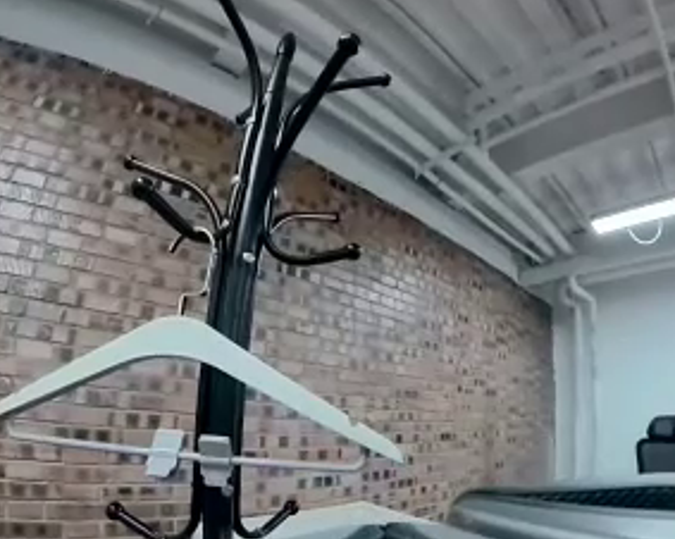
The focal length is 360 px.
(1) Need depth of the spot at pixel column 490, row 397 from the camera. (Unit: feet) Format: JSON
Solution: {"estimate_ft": 7.7}
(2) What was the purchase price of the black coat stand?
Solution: The photo cannot show that.
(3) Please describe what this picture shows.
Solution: The picture shows a black coat stand with curved hooks and a white clip hanger suspended from it, in front of a brick wall in a room with exposed pipes along the ceiling.
